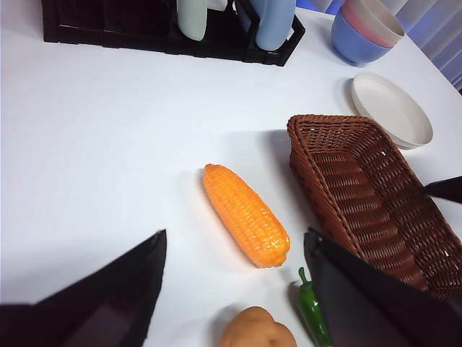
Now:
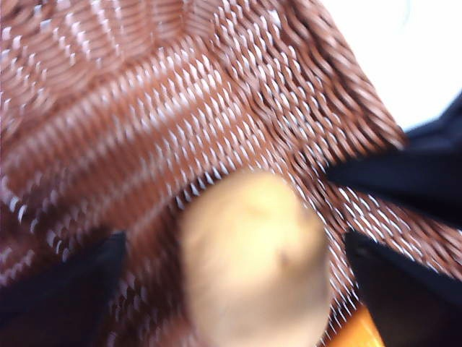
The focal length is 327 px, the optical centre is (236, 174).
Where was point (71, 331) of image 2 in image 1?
on the gripper
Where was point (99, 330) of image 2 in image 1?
on the gripper
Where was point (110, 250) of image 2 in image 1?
on the gripper
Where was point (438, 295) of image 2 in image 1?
on the gripper
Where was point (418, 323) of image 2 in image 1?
on the gripper
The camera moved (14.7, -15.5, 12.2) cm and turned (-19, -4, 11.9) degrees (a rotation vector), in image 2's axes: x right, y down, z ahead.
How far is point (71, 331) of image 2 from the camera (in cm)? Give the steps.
Match in image 1: it moves with the camera, so can't triangulate
Estimated depth ≈ 7.6 cm
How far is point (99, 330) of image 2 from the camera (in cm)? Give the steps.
Match in image 1: it moves with the camera, so can't triangulate
Estimated depth ≈ 8.8 cm
